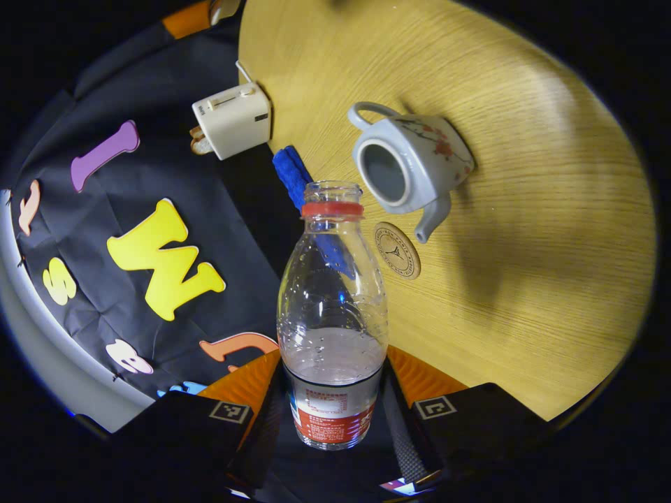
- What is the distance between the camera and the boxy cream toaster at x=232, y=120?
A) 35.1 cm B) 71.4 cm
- A
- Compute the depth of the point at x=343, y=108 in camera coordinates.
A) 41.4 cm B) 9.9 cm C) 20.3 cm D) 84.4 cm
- C
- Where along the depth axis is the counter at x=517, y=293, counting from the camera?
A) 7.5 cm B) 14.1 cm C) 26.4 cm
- B
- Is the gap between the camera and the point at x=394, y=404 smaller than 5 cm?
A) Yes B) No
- B
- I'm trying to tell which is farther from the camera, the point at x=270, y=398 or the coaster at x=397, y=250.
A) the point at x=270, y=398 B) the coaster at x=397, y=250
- B
